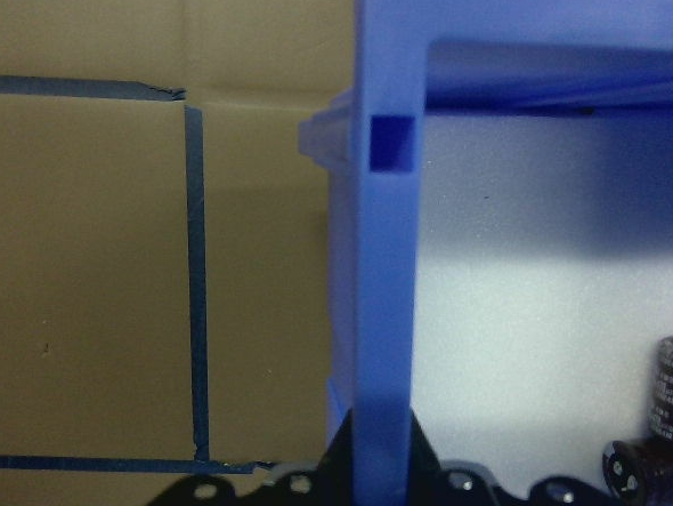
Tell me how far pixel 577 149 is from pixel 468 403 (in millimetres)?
124

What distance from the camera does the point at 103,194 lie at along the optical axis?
312 mm

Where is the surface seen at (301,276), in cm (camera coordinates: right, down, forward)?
(-2.2, 1.5, 32.7)

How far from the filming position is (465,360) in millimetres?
242

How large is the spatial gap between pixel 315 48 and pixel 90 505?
0.329m

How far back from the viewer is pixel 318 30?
0.297 meters

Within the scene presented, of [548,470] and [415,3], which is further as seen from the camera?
[548,470]

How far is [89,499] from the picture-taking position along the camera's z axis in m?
0.355

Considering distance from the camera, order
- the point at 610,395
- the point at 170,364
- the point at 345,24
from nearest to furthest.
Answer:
the point at 610,395, the point at 345,24, the point at 170,364

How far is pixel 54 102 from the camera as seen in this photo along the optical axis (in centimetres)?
30.0

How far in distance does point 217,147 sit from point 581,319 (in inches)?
8.46

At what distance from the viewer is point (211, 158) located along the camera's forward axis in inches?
12.20

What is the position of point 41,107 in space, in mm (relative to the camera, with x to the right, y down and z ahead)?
(-168, -83, 300)

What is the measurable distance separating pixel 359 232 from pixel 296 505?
55 millimetres

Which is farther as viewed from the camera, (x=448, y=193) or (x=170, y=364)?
(x=170, y=364)

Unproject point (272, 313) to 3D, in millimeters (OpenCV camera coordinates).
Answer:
(-40, 38, 331)

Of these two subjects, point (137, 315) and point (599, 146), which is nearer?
point (599, 146)

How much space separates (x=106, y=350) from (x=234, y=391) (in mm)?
84

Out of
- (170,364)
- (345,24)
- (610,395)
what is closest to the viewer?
(610,395)

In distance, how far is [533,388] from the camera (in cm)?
25.0

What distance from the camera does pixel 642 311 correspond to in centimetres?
24.5

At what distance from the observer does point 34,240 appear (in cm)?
31.6

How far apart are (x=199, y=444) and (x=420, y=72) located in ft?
1.037
